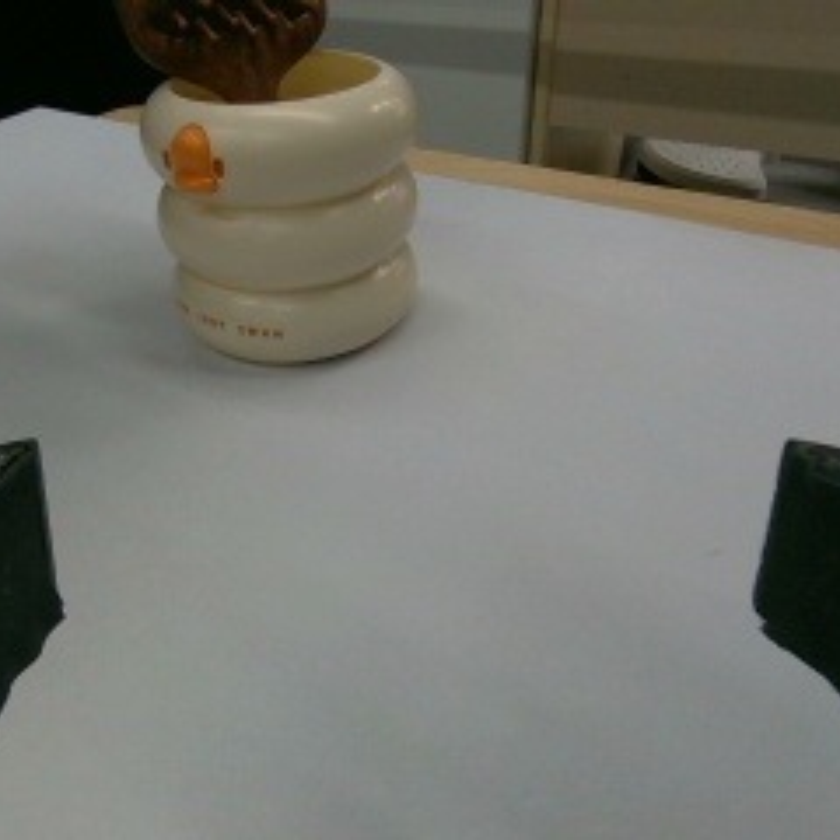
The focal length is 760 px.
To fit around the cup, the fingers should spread 3.8 in.
